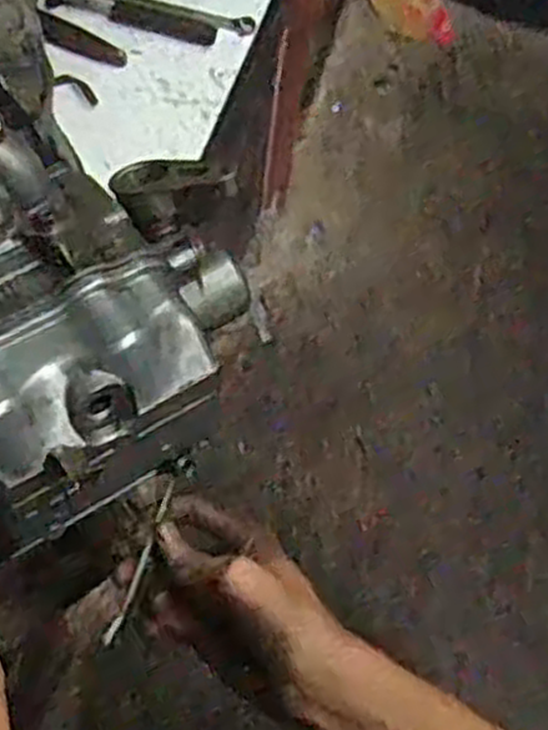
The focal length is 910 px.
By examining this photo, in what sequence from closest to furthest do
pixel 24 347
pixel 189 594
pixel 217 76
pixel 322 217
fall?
pixel 24 347 < pixel 189 594 < pixel 217 76 < pixel 322 217

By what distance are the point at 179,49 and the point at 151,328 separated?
0.49 m

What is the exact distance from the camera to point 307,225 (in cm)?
151.4

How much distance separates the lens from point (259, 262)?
5.049ft

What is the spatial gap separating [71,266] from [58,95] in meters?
0.41

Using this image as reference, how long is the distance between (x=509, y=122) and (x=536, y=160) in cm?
9.6

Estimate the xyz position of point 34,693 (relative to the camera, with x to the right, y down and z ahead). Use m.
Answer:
(-0.120, 0.162, 0.462)

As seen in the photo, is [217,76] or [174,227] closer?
[174,227]

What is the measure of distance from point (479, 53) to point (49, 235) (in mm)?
1429

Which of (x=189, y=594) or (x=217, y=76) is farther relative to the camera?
(x=217, y=76)

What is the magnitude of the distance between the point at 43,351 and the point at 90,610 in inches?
5.67

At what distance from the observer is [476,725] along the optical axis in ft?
1.51

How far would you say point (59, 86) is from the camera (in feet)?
2.68

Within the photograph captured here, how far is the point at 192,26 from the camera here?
2.830ft

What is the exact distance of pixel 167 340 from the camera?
1.511ft

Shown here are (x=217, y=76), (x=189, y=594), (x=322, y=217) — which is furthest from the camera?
(x=322, y=217)

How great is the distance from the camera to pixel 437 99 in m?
1.66

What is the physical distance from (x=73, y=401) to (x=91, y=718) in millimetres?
160

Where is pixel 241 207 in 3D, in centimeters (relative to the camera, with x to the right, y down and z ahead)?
(-5.4, -26.0, 148.2)

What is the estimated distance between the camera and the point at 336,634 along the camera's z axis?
478mm

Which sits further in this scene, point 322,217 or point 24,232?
point 322,217

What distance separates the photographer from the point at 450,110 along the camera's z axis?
65.54 inches

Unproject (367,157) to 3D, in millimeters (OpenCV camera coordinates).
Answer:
(173, -389, 1697)
